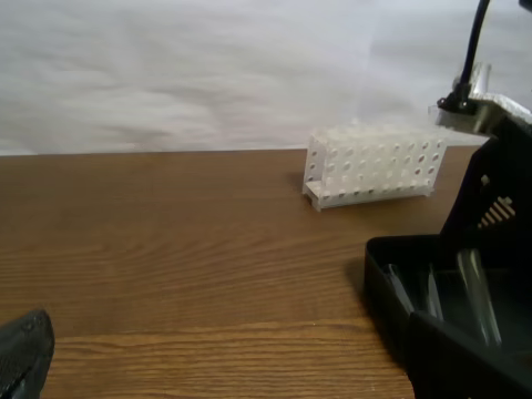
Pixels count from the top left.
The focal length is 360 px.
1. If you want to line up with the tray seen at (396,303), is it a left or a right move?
Right.
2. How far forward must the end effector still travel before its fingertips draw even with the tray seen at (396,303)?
Around 16.1 centimetres.
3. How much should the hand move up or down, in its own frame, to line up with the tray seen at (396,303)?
13.1 centimetres down.
